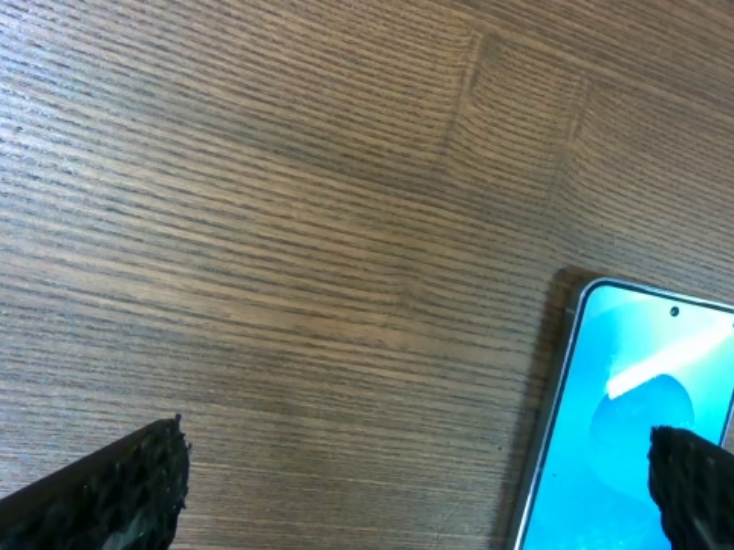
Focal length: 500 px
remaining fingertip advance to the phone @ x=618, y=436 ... 5 centimetres
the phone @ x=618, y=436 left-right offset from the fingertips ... right: 6 centimetres
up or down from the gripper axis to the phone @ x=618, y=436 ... down
